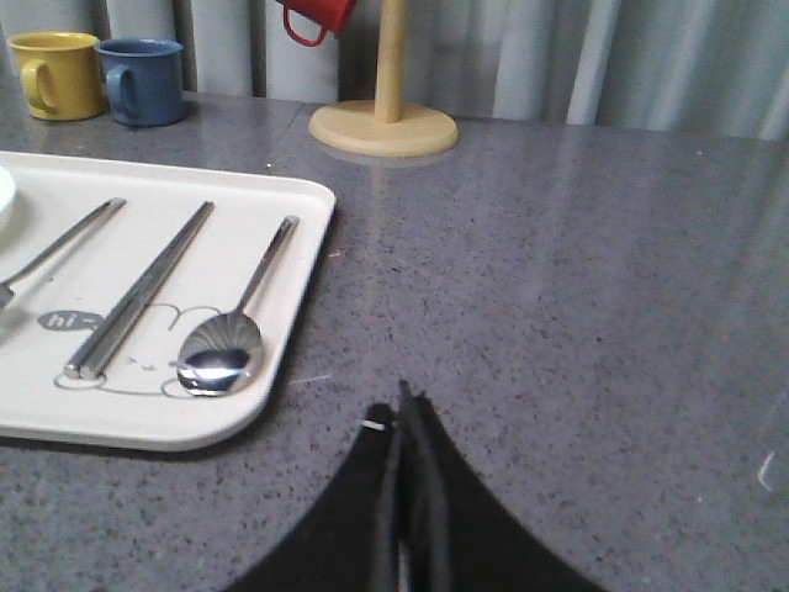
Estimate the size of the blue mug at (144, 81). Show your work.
Physical size ≈ 7.0 cm
Edges: (106, 83), (181, 80)
Size in pixels = √((181 − 106)² + (83 − 80)²) = 75 px
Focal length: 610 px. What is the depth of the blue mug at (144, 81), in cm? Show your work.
Depth = focal length × physical size ÷ size in pixels = 610 × 7.0 ÷ 75 = 56.9 cm
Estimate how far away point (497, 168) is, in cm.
54.5
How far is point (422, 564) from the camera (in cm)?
6.8
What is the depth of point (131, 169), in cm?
45.6
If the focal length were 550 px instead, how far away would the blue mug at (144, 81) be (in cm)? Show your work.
Depth = focal length × physical size ÷ size in pixels = 550 × 7.0 ÷ 75 = 51.3 cm
